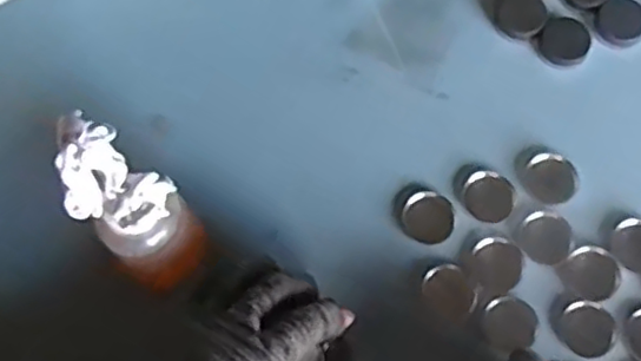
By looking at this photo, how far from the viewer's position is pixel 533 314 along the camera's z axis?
456mm

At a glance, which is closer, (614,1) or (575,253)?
(575,253)

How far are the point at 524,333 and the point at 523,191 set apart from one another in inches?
3.54

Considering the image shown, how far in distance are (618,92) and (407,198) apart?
0.520ft

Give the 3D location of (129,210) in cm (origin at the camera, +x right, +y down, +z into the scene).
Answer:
(-8.6, 1.4, 33.9)

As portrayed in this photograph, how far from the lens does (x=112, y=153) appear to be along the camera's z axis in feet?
1.092

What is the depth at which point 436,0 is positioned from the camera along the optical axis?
1.743 ft

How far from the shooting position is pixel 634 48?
19.91 inches

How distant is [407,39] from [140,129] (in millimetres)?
192

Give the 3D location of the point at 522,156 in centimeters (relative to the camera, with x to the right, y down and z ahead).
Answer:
(13.1, -1.6, 48.8)

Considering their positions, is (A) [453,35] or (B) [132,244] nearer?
(B) [132,244]

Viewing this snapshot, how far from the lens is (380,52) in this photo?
1.711 feet

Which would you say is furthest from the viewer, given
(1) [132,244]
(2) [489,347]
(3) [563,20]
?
(3) [563,20]

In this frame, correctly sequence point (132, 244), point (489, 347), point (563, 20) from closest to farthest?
point (132, 244), point (489, 347), point (563, 20)

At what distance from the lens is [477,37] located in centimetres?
52.0

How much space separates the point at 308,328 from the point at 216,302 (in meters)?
0.056

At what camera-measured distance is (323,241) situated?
1.578ft

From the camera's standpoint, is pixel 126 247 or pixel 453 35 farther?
pixel 453 35

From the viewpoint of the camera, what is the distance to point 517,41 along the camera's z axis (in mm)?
515

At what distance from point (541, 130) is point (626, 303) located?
0.122 m

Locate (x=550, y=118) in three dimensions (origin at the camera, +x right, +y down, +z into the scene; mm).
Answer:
(152, -41, 496)

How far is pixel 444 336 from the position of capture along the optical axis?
1.492ft

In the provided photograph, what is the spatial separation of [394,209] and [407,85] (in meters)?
0.089
